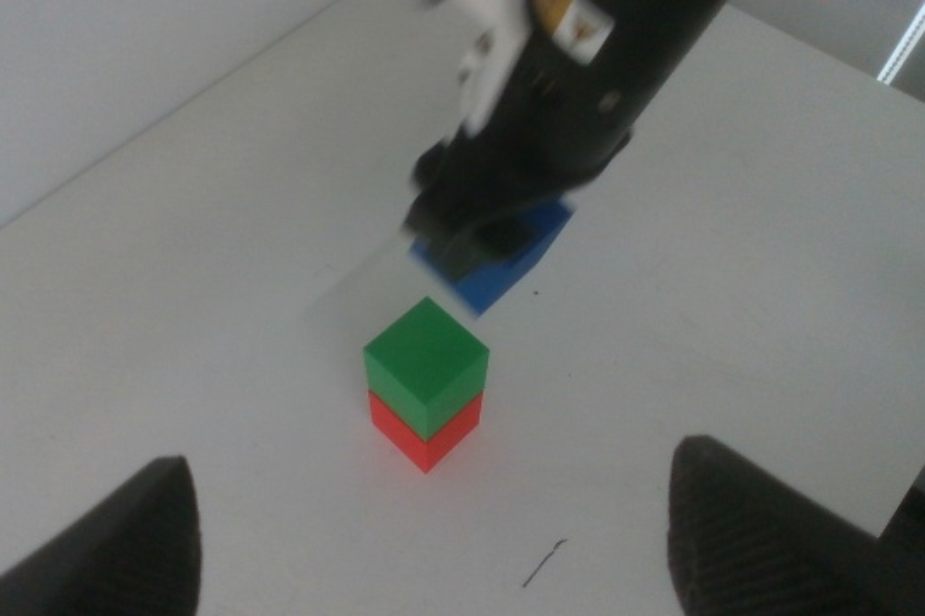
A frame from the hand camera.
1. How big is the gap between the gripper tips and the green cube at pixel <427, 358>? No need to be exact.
29 centimeters
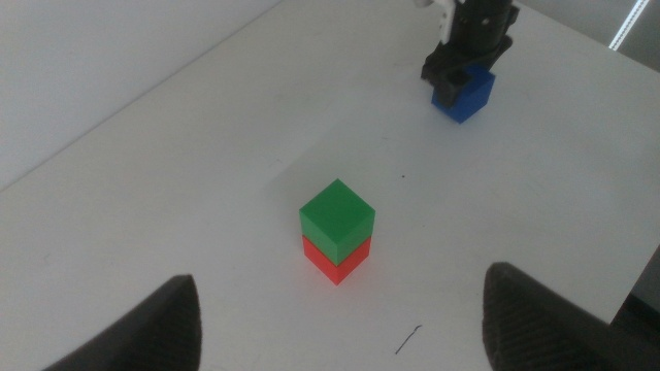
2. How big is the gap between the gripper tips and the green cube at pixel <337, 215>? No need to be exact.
29 centimeters
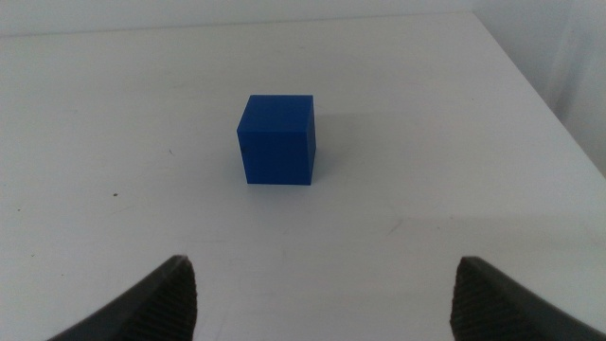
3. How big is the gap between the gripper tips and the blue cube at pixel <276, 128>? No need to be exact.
20 centimeters
